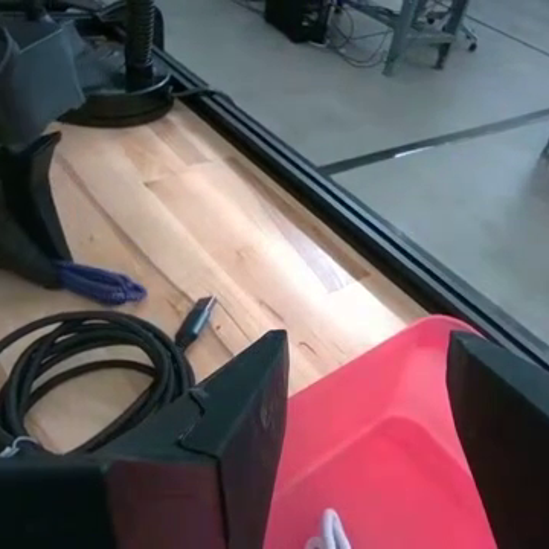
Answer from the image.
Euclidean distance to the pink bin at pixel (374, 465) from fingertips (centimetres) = 15.6
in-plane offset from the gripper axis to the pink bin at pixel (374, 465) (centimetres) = 1.1 right, 12.0 down
